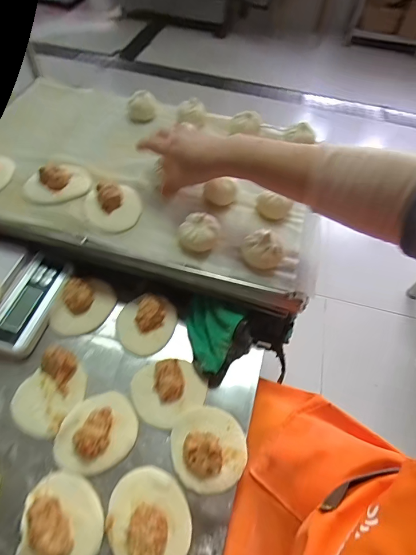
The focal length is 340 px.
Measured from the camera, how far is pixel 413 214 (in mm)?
317

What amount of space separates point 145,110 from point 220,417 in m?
0.563

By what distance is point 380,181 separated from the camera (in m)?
0.346

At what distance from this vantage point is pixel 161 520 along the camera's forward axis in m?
0.346

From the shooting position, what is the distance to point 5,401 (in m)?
0.425

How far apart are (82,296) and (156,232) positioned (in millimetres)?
140

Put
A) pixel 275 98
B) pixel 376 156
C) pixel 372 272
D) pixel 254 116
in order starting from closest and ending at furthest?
pixel 376 156 → pixel 254 116 → pixel 372 272 → pixel 275 98

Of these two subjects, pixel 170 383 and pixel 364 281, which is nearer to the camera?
pixel 170 383

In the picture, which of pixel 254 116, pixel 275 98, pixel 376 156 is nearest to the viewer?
pixel 376 156

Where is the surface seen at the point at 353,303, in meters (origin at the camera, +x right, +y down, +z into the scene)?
(0.631, 0.113, 1.473)

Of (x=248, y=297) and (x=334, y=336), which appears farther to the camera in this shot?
(x=334, y=336)

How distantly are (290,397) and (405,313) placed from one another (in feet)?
3.839

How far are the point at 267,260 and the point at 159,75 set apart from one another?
2.547 metres

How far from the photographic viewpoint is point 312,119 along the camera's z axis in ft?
8.578

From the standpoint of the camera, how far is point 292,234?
51.4 cm

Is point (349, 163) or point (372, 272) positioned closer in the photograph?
point (349, 163)

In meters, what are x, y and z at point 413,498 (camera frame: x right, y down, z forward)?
(0.153, 0.165, 0.254)

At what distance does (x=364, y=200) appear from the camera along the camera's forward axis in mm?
359

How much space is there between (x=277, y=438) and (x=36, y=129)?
2.134 feet

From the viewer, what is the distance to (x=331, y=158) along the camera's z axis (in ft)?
1.201

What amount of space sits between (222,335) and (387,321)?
124.3 centimetres

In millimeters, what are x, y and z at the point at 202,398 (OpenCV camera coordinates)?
(-7, 156, 439)

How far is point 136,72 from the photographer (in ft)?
8.191
